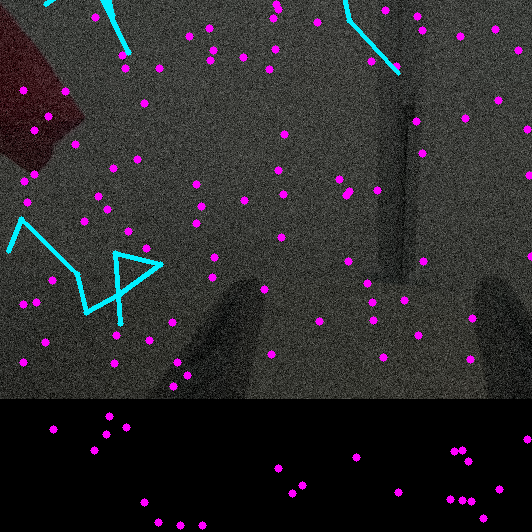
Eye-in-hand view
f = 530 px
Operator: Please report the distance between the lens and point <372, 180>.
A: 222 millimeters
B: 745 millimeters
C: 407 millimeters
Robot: B: 745 millimeters
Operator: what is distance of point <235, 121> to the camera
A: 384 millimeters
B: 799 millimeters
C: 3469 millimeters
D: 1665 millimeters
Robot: B: 799 millimeters
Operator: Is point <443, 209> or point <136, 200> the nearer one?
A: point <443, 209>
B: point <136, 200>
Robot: A: point <443, 209>
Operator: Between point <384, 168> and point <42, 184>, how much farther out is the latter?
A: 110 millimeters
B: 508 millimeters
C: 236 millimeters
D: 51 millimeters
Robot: C: 236 millimeters
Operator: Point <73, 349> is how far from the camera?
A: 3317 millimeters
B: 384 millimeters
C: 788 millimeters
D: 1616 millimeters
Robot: B: 384 millimeters
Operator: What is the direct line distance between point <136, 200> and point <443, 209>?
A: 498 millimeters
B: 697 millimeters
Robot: A: 498 millimeters
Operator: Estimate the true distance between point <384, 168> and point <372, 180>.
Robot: 26 millimeters
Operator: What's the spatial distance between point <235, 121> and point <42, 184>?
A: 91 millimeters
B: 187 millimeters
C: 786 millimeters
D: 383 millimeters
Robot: D: 383 millimeters
